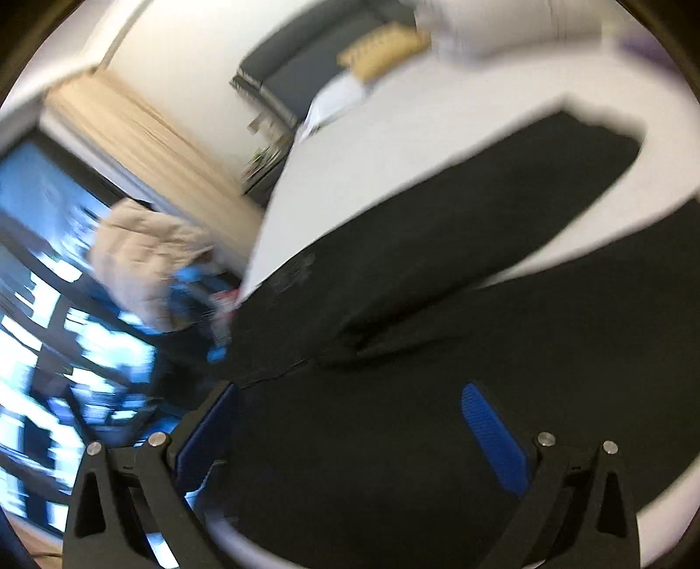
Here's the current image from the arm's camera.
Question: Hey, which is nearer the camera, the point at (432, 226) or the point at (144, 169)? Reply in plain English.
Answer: The point at (432, 226), by the look of it.

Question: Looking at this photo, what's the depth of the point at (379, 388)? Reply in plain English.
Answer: The point at (379, 388) sits about 0.257 meters away.

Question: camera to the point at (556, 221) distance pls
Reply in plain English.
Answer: About 0.210 meters.

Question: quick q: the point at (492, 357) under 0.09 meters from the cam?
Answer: Nope

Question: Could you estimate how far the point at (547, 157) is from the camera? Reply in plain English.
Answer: Maybe 0.246 meters.

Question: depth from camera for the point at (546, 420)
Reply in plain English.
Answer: Looks like 0.146 meters.

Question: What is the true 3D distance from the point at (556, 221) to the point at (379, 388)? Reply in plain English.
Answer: I get 0.256 meters.

